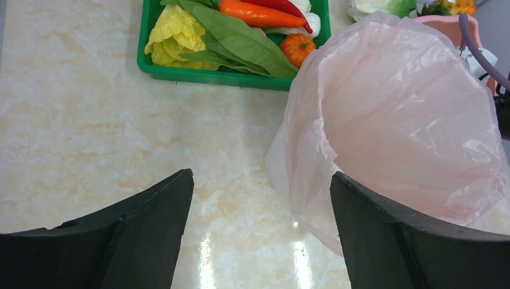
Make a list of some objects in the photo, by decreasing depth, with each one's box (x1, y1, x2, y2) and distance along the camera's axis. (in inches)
green plastic tray: [137, 0, 331, 91], 21.9 in
pink plastic basket: [414, 15, 497, 95], 20.8 in
small orange pumpkin: [280, 33, 316, 68], 20.7 in
orange carrot: [218, 0, 307, 28], 18.3 in
green leafy vegetable: [190, 5, 298, 78], 16.7 in
yellow lettuce: [144, 5, 219, 70], 16.4 in
white plastic bag: [266, 12, 510, 254], 13.3 in

